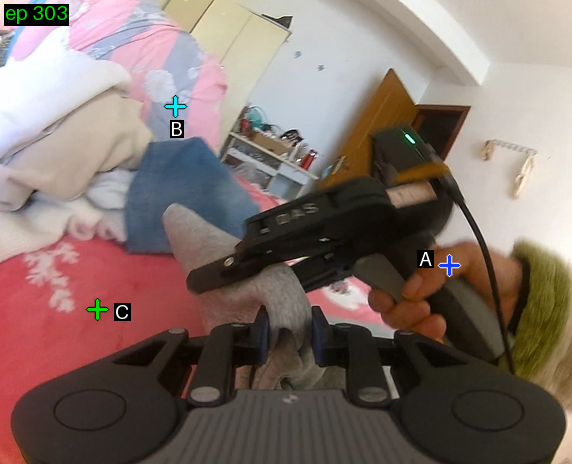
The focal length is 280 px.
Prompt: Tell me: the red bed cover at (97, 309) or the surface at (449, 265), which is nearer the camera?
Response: surface at (449, 265)

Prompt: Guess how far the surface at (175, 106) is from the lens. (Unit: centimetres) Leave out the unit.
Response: 79.3

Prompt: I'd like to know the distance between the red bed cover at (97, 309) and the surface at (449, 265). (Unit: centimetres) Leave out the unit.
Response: 31.3

